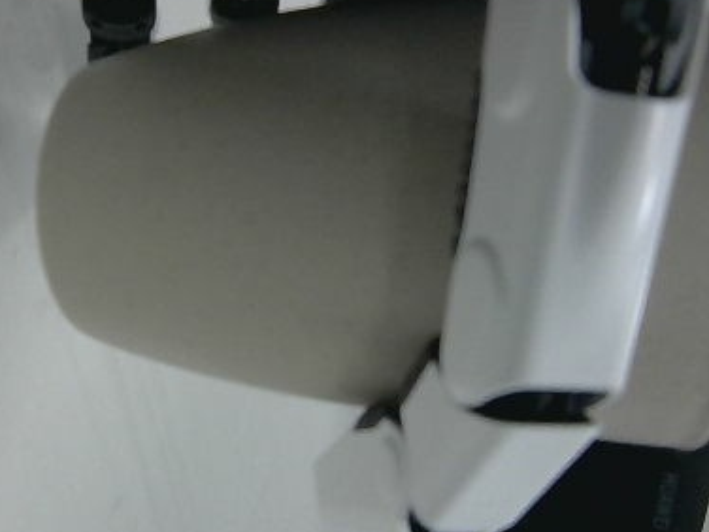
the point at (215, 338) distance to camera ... 12.5cm
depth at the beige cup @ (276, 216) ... 11.3cm
